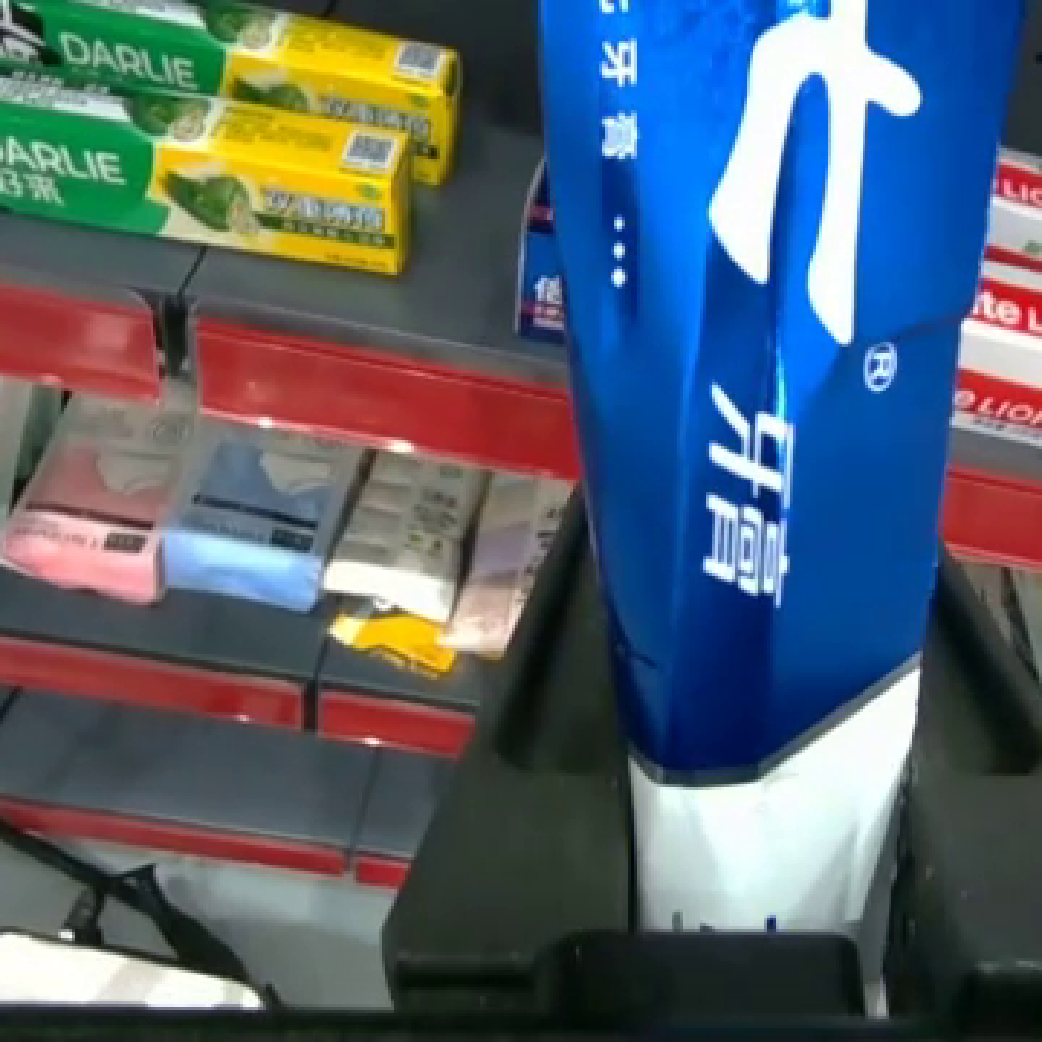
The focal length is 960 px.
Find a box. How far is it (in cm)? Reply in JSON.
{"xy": [13, 140], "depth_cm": 34.8}
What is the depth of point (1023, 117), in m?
0.56
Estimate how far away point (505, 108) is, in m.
0.45
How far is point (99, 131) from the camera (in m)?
0.34
